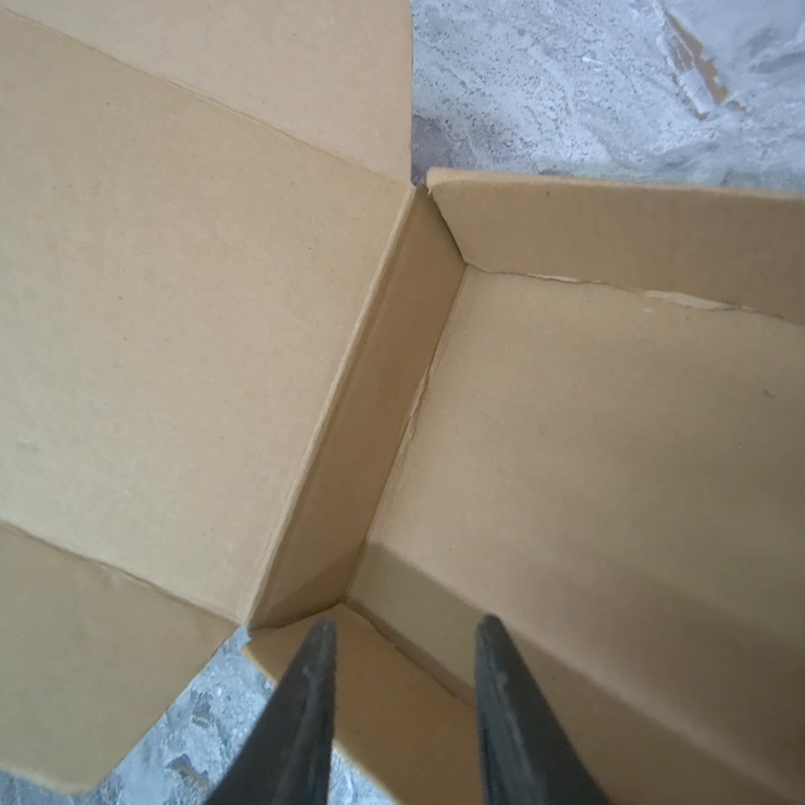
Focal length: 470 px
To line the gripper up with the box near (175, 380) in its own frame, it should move 7 centimeters to the left and 2 centimeters up.
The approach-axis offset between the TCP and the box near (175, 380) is 6 centimeters.
